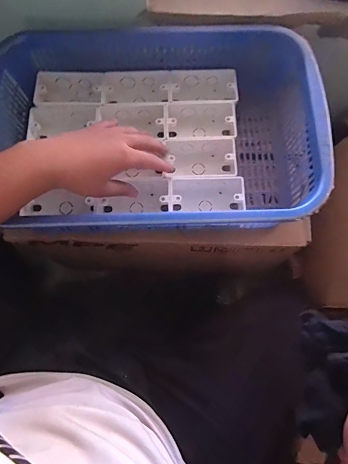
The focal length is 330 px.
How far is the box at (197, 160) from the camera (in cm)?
51.5
